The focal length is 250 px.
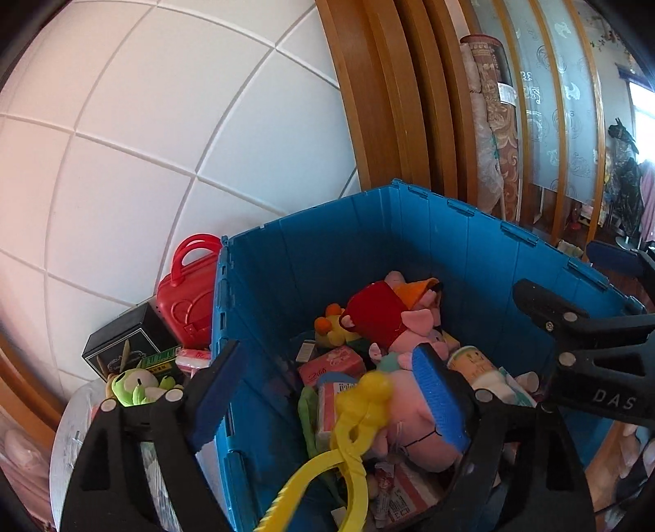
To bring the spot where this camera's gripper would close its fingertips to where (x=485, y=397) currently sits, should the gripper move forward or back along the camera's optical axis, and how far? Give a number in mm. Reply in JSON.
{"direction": "back", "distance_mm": 58}

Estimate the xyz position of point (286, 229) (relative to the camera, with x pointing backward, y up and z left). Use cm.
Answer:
(-50.2, 9.6, 8.1)

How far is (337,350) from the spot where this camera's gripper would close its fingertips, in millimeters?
375

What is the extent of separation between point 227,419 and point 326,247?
17.06 inches

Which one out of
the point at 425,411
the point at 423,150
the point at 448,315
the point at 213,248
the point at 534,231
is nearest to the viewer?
the point at 425,411

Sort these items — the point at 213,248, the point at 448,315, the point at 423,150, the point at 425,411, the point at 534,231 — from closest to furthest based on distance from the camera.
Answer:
the point at 425,411 → the point at 448,315 → the point at 213,248 → the point at 423,150 → the point at 534,231

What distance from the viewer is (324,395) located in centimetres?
30.7

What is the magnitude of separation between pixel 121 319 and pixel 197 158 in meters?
0.494

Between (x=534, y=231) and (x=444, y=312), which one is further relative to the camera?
(x=534, y=231)

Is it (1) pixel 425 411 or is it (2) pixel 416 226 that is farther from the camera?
(2) pixel 416 226

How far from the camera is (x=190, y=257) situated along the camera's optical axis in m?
0.583

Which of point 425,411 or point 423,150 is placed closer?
point 425,411

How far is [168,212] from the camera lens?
1.792 feet

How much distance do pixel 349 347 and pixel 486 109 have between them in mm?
1020

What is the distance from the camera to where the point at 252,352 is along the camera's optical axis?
26.9 centimetres

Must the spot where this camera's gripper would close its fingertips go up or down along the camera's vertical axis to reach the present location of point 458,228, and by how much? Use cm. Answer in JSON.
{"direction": "up", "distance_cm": 11.5}

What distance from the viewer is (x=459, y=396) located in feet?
0.248

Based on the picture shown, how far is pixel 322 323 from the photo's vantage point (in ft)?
1.647

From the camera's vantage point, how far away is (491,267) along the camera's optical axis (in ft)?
1.061

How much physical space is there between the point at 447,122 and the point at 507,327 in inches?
25.24

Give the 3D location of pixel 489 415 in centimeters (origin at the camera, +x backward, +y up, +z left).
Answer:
(-6.3, -4.7, -5.6)

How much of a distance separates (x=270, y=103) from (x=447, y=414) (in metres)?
0.712

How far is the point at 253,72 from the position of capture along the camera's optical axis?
0.474 m

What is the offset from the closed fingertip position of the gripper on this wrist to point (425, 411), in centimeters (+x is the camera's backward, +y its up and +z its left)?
(-6.2, -8.7, -9.0)

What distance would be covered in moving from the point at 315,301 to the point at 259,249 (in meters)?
0.183

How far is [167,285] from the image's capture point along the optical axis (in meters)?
0.506

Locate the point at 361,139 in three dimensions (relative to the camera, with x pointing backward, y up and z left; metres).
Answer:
(-0.581, 0.357, -0.092)
